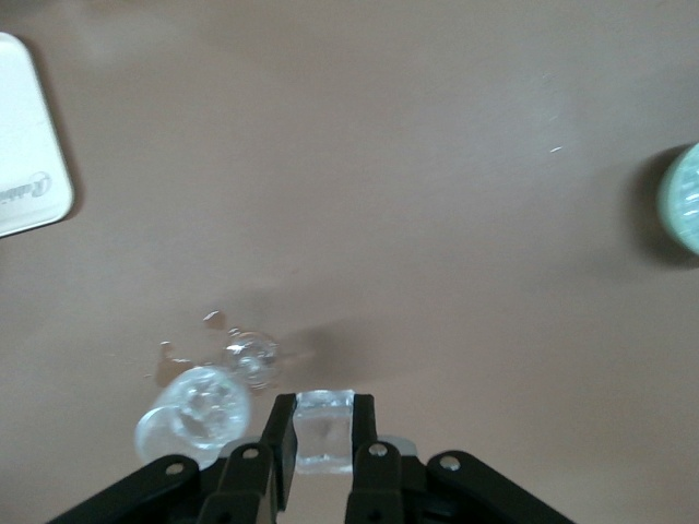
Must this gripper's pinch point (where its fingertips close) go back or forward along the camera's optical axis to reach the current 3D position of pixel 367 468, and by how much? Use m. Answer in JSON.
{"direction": "back", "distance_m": 0.055}

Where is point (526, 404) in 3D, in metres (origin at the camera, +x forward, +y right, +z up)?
(0.497, 0.207, -0.166)

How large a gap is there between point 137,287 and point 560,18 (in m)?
0.569

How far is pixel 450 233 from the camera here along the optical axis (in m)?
0.480

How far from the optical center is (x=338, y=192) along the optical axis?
483 millimetres

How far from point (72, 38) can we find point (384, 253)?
1.432ft

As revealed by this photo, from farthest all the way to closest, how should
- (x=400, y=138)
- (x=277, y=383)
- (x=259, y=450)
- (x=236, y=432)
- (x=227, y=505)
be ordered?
(x=277, y=383)
(x=400, y=138)
(x=236, y=432)
(x=259, y=450)
(x=227, y=505)

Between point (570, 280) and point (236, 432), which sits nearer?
point (236, 432)

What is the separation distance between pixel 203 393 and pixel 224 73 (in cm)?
34.7

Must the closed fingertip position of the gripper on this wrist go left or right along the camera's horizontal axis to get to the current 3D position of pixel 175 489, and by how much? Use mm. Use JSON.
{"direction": "left", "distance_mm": 32}

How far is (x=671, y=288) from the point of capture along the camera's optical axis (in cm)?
46.9

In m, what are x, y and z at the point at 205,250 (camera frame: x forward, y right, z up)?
(0.501, -0.174, 0.016)

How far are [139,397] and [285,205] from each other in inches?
12.08

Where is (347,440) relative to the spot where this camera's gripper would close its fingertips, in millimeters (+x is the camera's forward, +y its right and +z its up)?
(-18, 9, -2)

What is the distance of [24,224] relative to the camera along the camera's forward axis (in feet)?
1.675

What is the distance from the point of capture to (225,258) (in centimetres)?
50.1

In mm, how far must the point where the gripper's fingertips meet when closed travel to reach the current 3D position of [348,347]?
342

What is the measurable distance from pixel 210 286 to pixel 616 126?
49.3 centimetres

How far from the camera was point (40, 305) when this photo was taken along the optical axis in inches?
20.61

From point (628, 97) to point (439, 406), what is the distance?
40.3 centimetres

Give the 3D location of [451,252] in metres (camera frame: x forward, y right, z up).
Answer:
(0.483, 0.114, 0.013)

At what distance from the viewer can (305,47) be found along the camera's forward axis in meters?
0.467

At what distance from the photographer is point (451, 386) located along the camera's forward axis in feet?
1.642

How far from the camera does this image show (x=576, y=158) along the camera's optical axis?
462mm

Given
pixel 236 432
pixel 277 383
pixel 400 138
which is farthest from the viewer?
pixel 277 383

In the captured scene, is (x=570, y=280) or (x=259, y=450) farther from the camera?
(x=570, y=280)

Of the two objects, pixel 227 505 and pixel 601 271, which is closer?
pixel 227 505
